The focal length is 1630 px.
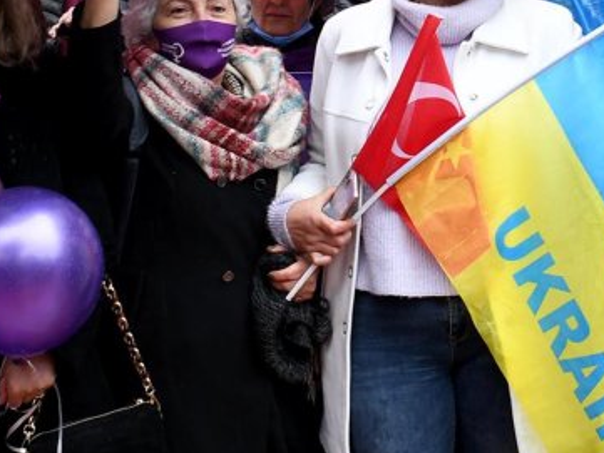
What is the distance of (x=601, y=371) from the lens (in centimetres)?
333

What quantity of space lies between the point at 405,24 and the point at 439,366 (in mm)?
747

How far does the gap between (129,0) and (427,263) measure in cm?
93

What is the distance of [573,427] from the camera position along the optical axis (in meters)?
3.36

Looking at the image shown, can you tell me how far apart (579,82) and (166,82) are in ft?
2.97

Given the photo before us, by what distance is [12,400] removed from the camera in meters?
3.39

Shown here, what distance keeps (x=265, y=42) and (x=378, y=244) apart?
1337mm

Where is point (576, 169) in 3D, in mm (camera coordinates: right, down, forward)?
(565, -116, 3318)

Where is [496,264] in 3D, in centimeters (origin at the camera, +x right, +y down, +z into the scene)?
(40, 8, 332)

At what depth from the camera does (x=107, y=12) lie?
132 inches

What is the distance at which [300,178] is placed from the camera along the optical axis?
11.9 ft

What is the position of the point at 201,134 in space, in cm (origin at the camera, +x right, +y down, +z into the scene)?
(-21, -20, 356)

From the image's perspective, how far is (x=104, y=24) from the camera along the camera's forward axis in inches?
132

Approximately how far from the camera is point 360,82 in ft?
11.7

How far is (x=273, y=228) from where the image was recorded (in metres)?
3.59

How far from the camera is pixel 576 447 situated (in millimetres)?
3369
